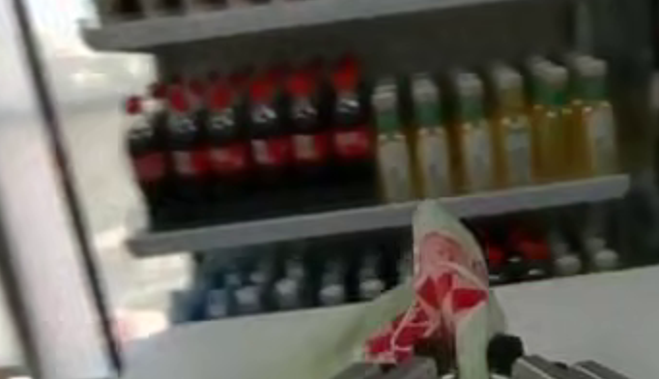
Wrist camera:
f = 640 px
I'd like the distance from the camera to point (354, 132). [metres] ~1.107 metres.
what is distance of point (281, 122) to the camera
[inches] ~44.2 inches.
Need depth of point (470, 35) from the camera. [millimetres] ~1366 millimetres.
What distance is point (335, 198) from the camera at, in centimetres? ~114.5 centimetres.
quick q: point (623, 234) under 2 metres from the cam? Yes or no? Yes.
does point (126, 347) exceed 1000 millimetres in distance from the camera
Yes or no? Yes.
